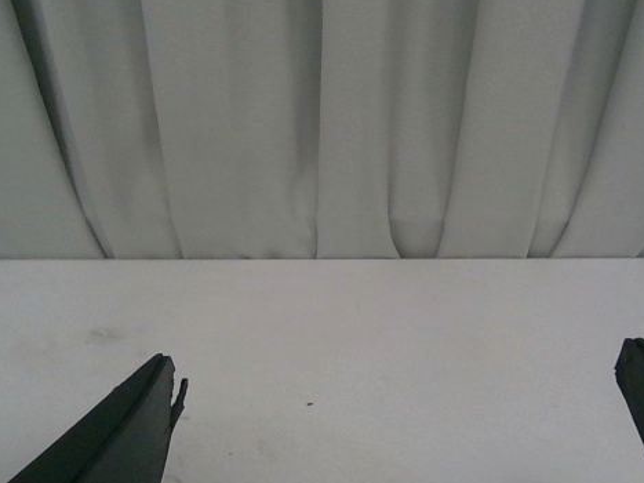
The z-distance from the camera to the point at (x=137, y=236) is 58 cm.
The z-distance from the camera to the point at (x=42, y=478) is 7 cm.
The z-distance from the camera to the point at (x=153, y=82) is 46 cm.
